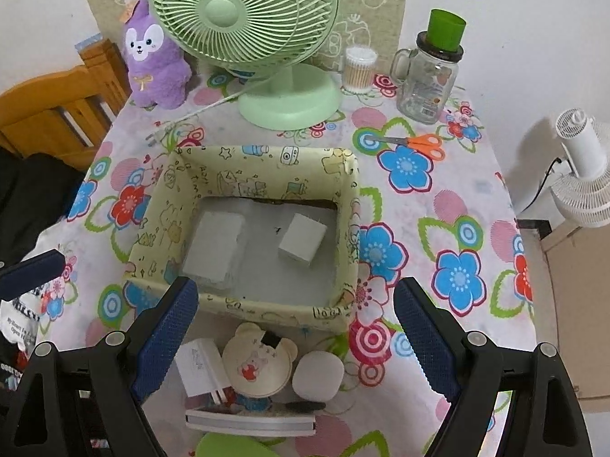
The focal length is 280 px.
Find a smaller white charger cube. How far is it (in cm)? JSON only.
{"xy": [301, 242], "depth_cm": 28.9}
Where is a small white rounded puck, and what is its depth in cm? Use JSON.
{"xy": [318, 376], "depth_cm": 23.4}
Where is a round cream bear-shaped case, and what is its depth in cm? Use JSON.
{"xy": [259, 362], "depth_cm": 24.9}
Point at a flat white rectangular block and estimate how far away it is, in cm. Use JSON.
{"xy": [215, 246], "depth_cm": 28.3}
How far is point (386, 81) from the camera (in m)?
0.47
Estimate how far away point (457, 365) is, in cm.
5.9
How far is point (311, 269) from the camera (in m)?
0.30
